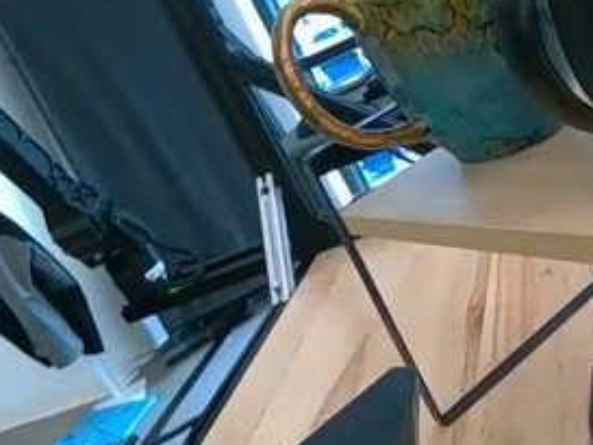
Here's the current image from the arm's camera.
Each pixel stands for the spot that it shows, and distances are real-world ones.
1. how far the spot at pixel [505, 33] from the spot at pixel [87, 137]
Approx. 311.4 cm.
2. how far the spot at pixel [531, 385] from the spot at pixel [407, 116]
Approx. 17.3 cm.
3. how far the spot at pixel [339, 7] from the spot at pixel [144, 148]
Approx. 302.8 cm.
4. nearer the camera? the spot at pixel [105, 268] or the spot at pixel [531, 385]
The spot at pixel [531, 385].
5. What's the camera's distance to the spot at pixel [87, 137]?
Approx. 318.0 cm.
